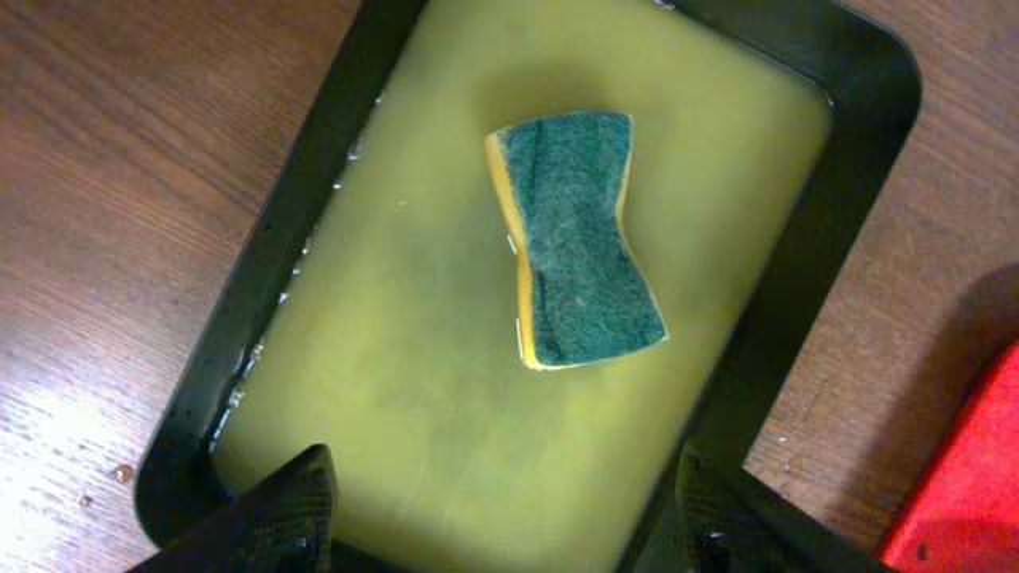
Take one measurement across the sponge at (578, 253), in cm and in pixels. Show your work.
Real size ≈ 8.9 cm
Opposite edges: (556, 116), (596, 361)
Size in the image = sqrt((596 - 556)^2 + (361 - 116)^2) = 248 px
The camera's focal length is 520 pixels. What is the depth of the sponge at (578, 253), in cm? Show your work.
Depth = focal length * real size / size in the image = 520 * 8.9 / 248 = 18.7 cm
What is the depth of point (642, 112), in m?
0.213
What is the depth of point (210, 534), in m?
0.062
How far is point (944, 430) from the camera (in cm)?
22.8
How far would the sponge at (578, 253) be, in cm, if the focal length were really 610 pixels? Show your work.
Depth = focal length * real size / size in the image = 610 * 8.9 / 248 = 21.9 cm
